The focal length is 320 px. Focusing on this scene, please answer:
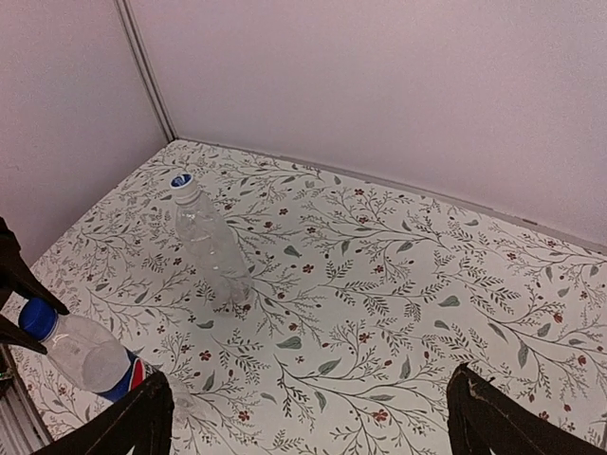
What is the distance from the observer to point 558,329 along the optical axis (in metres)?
0.34

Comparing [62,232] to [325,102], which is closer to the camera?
[325,102]

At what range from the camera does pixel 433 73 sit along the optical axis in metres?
0.43

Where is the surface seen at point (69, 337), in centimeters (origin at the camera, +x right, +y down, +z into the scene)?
(-17.9, 8.6, 19.1)

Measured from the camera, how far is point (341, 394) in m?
0.35

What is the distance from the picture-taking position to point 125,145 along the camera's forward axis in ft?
2.67

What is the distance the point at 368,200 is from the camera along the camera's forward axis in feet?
1.91

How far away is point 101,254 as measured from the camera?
587mm

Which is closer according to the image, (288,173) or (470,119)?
(470,119)

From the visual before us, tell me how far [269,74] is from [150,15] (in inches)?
15.32

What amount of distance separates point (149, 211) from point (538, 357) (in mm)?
761

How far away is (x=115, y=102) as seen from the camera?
29.12 inches

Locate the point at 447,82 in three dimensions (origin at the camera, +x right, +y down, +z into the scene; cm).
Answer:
(21.9, -22.0, 43.2)

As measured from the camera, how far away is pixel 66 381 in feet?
1.27

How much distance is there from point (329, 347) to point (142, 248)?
41.0 centimetres

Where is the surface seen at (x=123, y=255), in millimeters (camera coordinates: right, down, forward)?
(-361, 59, 574)

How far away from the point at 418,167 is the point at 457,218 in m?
0.12

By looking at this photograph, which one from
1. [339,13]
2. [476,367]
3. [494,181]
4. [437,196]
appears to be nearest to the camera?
[476,367]

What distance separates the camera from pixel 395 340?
0.39m

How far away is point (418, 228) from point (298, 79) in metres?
0.35

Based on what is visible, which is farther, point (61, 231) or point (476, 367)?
point (61, 231)

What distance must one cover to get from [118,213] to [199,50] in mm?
425

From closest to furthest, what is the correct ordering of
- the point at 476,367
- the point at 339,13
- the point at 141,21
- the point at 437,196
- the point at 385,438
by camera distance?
the point at 385,438
the point at 476,367
the point at 339,13
the point at 437,196
the point at 141,21
